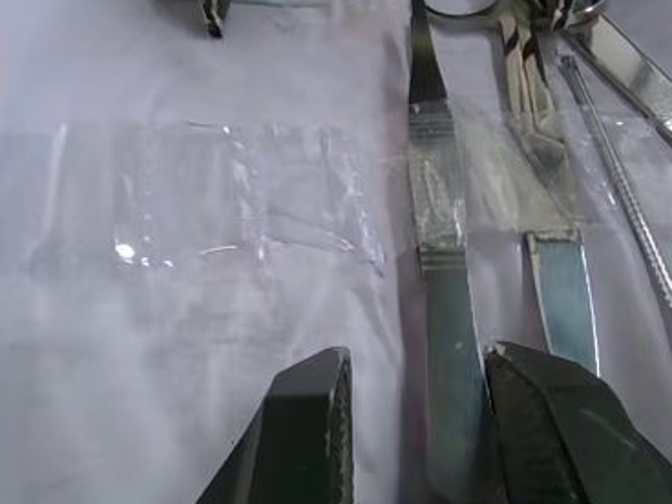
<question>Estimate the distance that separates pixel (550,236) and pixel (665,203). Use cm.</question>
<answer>Around 2.3 cm.</answer>
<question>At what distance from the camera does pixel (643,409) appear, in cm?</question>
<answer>Around 10.3 cm.</answer>
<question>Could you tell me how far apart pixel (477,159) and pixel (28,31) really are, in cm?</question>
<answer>Around 10.1 cm.</answer>
